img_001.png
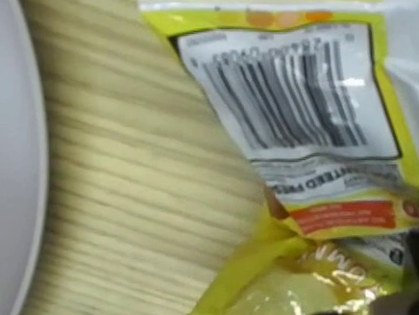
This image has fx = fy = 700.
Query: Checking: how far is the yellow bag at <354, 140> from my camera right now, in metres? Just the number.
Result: 0.141
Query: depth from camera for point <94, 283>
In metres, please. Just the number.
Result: 0.242
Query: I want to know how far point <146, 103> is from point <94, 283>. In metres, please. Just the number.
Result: 0.063
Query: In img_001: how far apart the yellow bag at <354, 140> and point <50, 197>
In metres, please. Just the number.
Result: 0.129
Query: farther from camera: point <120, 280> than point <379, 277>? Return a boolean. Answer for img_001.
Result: true
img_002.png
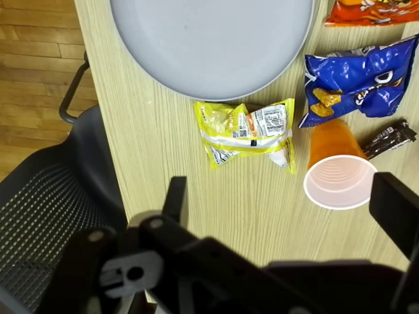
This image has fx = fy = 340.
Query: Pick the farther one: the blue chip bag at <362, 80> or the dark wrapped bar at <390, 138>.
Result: dark wrapped bar
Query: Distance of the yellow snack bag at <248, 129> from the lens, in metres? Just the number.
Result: 0.498
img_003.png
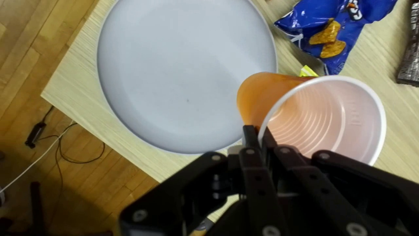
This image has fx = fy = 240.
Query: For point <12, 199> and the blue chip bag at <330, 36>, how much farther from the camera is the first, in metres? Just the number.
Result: 1.126
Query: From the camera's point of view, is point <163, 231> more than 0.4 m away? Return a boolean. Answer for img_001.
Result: false
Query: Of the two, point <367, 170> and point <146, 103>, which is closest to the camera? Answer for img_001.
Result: point <367, 170>
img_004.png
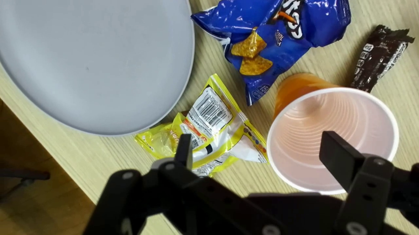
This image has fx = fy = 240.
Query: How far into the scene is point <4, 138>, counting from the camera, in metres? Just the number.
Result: 1.467
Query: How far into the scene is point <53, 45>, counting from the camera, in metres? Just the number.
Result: 0.305
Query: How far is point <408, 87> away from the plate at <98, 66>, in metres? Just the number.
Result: 0.365
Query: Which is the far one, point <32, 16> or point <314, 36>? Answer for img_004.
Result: point <32, 16>
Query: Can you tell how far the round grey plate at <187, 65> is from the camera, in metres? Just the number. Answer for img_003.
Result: 0.357
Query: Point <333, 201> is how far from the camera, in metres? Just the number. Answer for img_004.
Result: 0.093
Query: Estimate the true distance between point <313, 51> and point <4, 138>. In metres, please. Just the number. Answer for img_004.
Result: 1.836
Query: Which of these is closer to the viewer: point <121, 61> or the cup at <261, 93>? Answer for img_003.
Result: cup at <261, 93>
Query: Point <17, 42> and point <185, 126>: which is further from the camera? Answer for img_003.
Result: point <17, 42>
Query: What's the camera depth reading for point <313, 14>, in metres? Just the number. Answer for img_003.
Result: 0.287
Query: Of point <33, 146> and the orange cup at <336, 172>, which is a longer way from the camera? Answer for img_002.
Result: point <33, 146>
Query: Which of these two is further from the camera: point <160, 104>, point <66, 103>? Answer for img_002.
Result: point <66, 103>
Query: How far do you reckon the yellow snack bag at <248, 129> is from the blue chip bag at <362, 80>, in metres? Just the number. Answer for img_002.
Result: 0.164
